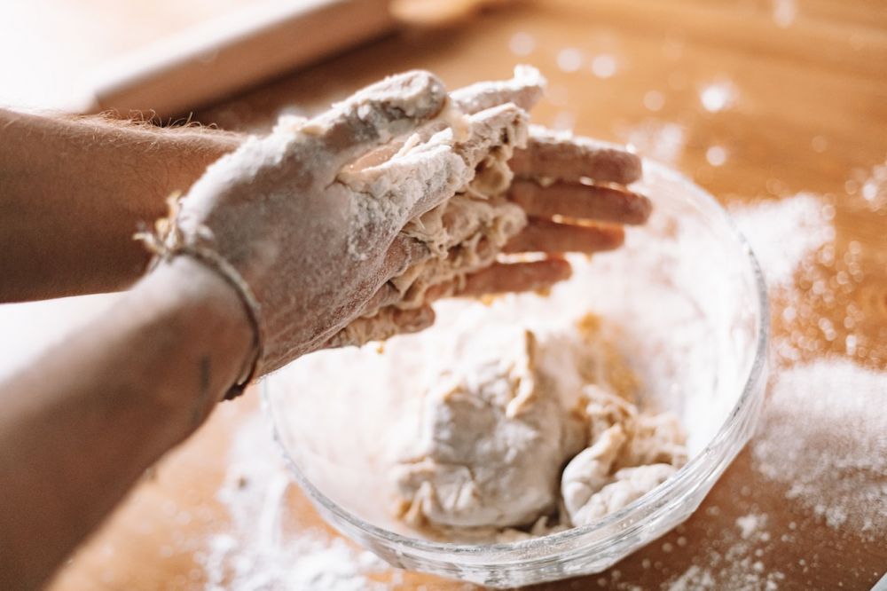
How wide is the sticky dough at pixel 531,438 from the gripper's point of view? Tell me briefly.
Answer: Maybe 5.1 inches.
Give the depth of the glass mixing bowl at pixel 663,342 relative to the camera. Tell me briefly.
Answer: Around 24.4 inches.
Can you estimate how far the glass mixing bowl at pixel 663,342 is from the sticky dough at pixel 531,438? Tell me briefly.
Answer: About 4.0 inches, straight-line.
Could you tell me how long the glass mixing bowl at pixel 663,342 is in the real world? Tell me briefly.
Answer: Roughly 9.4 inches at its longest.
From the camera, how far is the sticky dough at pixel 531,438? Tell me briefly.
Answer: About 22.0 inches from the camera.
